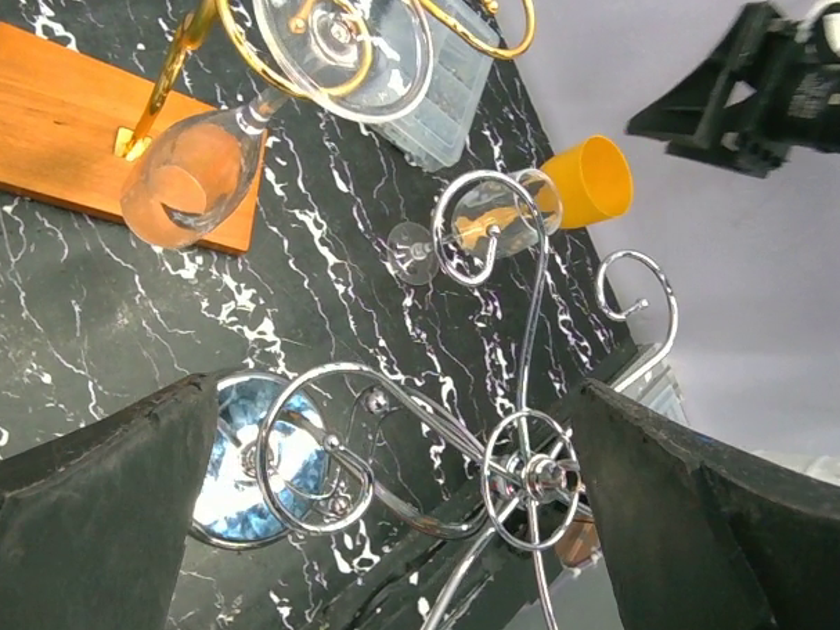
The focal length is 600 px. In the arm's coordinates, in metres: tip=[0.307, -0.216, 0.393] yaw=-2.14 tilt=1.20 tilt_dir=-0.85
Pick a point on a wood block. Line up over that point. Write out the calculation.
Wood block: pixel (56, 101)
Spot straight below the gripper: (103, 432)
Offset right in the image ~ -0.064 m
Offset up in the image ~ 0.241 m
Image right, in the arm's axes = (cos(yaw), sin(yaw)) = (cos(-2.14), sin(-2.14)) = (-0.539, -0.842)
Image up, in the arm's axes = (-sin(yaw), cos(yaw)) = (0.842, -0.539)
Move = offset right * image right + offset up * image up = -0.064 * (-0.539, -0.842) + 0.241 * (0.842, -0.539) = (0.237, -0.076) m
Target = tip + move = (0.307, -0.216) + (0.237, -0.076) = (0.544, -0.292) m
Distance to move = sqrt(0.237**2 + (-0.076)**2) = 0.249 m
Lined up to begin with (within 0.02 m)? 0.249 >= 0.02, so no
